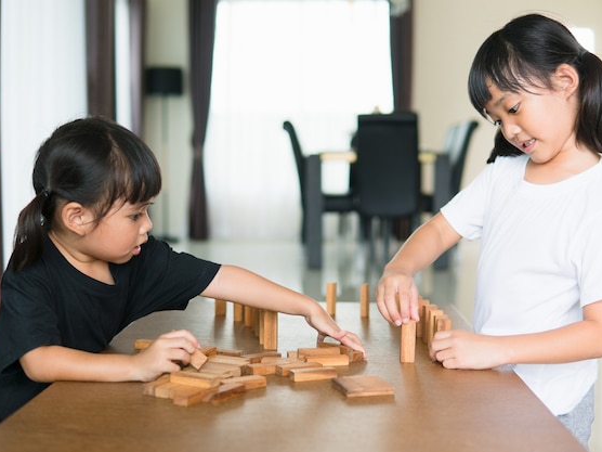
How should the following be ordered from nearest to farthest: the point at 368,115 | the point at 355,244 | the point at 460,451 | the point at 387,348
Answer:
the point at 460,451 → the point at 387,348 → the point at 368,115 → the point at 355,244

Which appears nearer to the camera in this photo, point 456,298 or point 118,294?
point 118,294

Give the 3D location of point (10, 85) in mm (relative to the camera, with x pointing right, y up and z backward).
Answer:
(-1595, 772, -4722)

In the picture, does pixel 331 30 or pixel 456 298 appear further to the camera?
pixel 331 30

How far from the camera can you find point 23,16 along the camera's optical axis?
4995 millimetres

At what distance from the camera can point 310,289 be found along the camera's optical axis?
5.12 metres

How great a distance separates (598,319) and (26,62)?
14.6 feet

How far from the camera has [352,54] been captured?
8963 millimetres

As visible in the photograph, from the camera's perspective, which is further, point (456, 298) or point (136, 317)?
point (456, 298)

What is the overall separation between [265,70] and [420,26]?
1.71 metres

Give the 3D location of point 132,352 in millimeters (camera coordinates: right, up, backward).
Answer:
(-249, -187, -1270)

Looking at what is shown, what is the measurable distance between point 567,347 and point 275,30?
8145mm

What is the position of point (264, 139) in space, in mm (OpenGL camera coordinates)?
(-383, 915, -9060)

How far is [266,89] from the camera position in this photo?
9044mm

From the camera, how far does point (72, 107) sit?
238 inches

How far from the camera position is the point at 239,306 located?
1517mm

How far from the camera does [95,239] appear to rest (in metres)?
1.28

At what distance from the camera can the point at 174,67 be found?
8.73m

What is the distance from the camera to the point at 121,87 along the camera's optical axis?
8.11m

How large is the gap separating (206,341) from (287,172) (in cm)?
779

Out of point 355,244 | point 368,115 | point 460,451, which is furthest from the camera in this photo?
point 355,244

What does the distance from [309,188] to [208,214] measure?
3149mm

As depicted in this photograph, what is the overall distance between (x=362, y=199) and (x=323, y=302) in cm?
427
